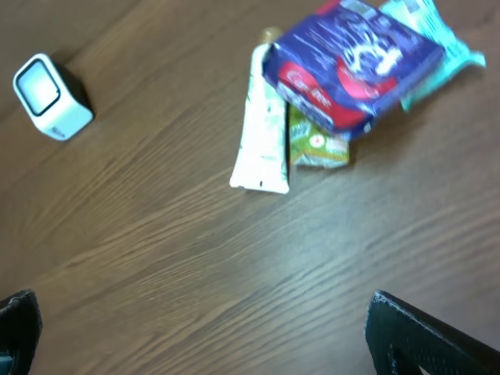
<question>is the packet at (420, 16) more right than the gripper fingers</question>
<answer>yes</answer>
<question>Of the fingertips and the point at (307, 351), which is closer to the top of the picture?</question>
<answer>the fingertips</answer>
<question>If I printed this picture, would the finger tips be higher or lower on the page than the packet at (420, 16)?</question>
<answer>lower</answer>
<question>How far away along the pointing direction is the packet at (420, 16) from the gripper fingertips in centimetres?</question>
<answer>around 34.2 centimetres</answer>
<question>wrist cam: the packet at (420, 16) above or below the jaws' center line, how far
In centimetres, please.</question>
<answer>up: 8.8 centimetres</answer>
